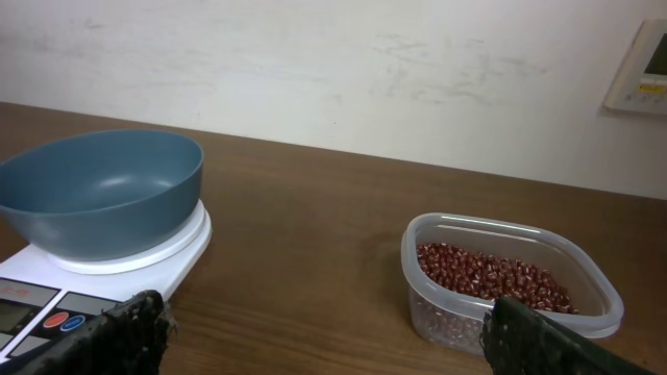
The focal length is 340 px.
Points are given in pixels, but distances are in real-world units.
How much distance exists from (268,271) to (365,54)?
0.382 meters

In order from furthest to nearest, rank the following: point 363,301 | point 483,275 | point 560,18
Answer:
point 560,18 > point 363,301 > point 483,275

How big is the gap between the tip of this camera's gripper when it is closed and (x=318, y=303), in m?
0.237

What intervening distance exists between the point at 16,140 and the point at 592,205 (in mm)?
953

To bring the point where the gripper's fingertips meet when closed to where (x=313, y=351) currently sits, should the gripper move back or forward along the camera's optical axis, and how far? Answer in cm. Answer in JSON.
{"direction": "forward", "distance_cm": 18.1}

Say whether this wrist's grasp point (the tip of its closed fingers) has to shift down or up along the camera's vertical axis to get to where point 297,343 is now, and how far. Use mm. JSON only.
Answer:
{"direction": "down", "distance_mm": 96}

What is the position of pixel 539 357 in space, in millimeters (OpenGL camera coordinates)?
(46, -37, -73)

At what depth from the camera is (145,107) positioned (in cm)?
66.5

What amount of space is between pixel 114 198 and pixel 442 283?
0.353 meters

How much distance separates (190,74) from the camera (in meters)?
0.617

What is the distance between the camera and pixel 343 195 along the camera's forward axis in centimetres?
49.6

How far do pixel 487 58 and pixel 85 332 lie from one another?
1.920ft

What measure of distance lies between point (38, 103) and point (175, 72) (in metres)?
0.342

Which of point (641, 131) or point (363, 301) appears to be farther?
point (641, 131)

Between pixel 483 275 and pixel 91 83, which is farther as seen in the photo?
pixel 91 83

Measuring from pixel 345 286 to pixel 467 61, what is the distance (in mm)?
404

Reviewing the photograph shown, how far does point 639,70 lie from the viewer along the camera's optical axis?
1.579 ft

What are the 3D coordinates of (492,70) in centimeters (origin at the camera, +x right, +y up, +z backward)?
(25.4, 18.3, -52.7)

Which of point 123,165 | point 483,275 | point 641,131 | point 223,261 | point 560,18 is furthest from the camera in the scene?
point 641,131

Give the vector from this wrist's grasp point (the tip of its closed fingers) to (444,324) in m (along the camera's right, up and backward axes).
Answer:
(0.090, -0.074, -0.171)

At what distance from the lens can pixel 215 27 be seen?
0.570 m

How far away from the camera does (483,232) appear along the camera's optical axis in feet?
1.072

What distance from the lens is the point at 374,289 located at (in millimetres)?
341

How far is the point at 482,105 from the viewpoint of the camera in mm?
554

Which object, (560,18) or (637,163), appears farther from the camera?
(637,163)

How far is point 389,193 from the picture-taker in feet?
1.685

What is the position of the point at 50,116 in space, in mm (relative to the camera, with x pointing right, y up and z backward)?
(-562, 142, -672)
